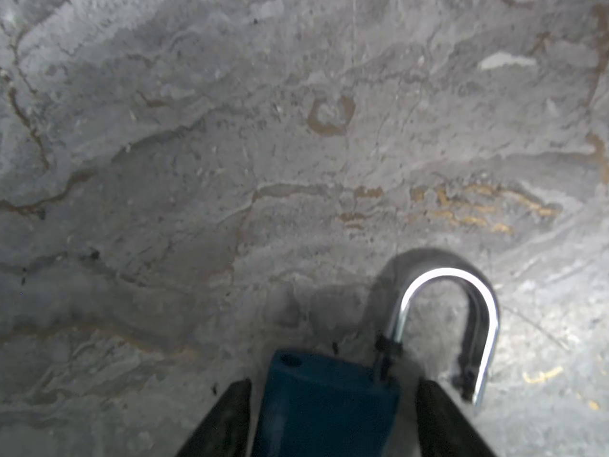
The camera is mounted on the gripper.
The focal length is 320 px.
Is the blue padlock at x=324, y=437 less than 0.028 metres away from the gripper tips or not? Yep.
